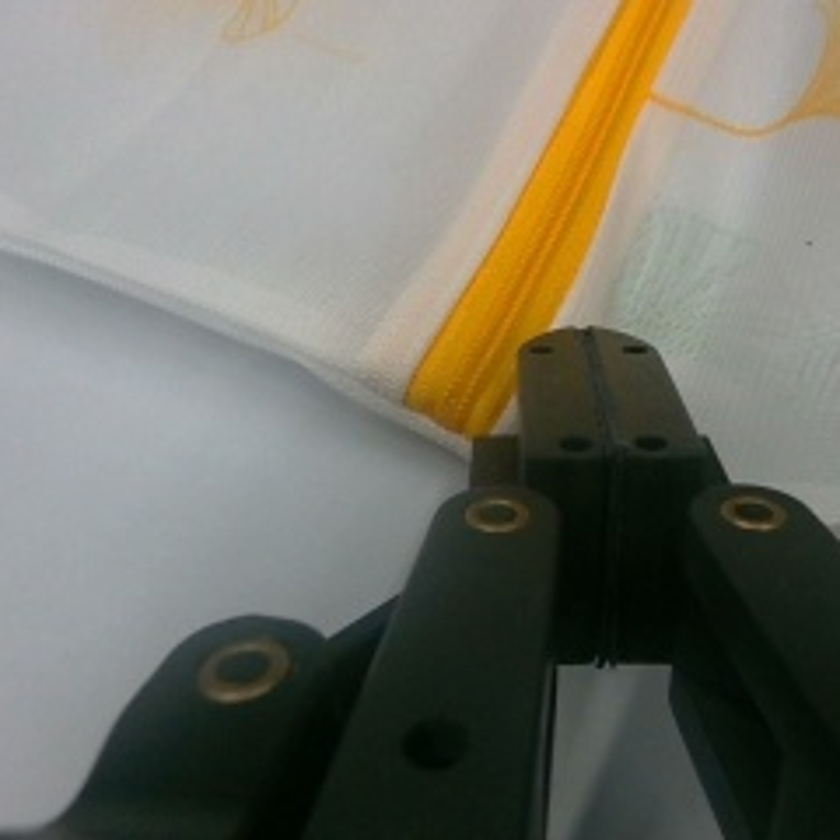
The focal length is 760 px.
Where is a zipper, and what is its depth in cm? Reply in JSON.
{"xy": [544, 225], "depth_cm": 12.3}
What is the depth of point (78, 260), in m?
0.121
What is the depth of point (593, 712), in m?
0.090
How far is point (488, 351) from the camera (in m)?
0.113
